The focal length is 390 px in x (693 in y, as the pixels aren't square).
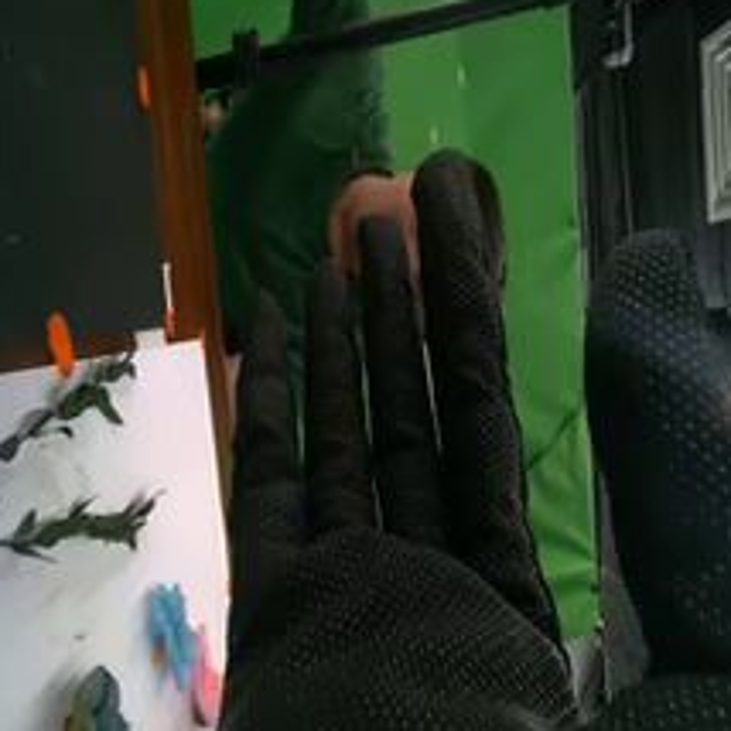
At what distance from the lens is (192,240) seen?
39.7cm

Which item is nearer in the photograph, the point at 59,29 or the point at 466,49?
the point at 59,29

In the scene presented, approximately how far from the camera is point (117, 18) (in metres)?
0.295

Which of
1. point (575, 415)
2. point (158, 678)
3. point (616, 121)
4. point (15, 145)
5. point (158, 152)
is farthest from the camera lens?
point (616, 121)

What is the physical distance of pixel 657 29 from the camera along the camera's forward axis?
1.998m

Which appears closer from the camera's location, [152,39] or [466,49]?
[152,39]

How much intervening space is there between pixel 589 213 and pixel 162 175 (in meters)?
2.853

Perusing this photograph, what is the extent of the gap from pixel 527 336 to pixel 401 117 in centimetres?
64.4

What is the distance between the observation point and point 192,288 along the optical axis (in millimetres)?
386

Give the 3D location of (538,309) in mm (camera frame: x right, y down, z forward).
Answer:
(630, -116, 1393)

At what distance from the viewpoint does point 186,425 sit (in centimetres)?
34.6

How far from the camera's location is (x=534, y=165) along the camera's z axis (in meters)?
1.399

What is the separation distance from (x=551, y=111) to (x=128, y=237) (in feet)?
4.910

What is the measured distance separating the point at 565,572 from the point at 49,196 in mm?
1580

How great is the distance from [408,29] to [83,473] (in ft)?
1.379

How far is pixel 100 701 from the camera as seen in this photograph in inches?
7.35

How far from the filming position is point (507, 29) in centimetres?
142.8

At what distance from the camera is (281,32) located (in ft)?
4.277

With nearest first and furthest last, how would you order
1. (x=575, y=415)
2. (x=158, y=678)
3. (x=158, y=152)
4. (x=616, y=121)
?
1. (x=158, y=678)
2. (x=158, y=152)
3. (x=575, y=415)
4. (x=616, y=121)

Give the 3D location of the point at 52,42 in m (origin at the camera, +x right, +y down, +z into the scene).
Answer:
(-0.182, -0.106, 0.226)

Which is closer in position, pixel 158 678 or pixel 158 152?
pixel 158 678

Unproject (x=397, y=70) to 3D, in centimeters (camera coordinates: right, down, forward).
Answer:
(11.9, -61.0, 140.4)
